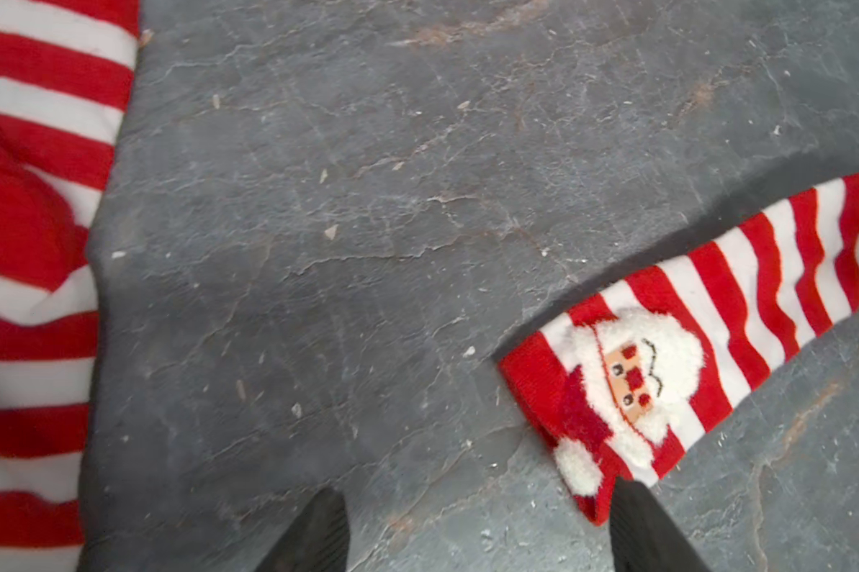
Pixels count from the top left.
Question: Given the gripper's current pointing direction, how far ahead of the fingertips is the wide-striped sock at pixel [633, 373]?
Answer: Looks like 9.8 centimeters.

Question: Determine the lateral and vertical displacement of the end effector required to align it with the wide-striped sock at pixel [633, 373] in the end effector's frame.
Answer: The in-plane displacement from the gripper axis to the wide-striped sock at pixel [633, 373] amounts to 6.8 centimeters right and 5.0 centimeters down.

